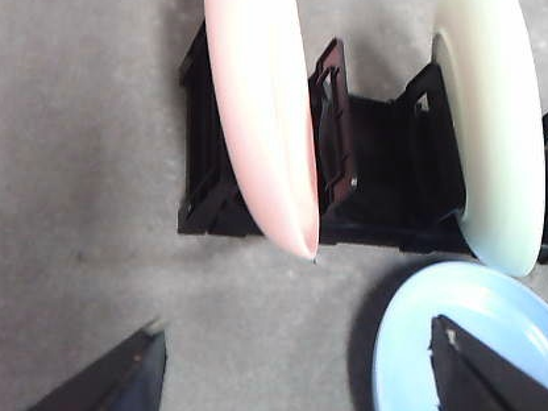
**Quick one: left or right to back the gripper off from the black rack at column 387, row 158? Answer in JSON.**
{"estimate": "left"}

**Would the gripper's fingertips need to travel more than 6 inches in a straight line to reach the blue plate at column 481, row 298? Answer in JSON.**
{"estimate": true}

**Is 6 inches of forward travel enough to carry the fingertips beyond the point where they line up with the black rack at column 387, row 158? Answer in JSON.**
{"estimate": false}

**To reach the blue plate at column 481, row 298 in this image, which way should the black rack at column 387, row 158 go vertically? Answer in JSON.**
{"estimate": "down"}

